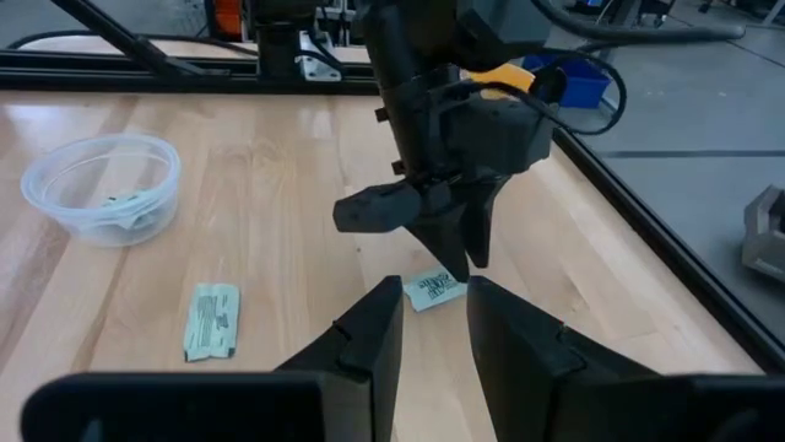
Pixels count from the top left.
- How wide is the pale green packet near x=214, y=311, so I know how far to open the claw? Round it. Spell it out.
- Three centimetres
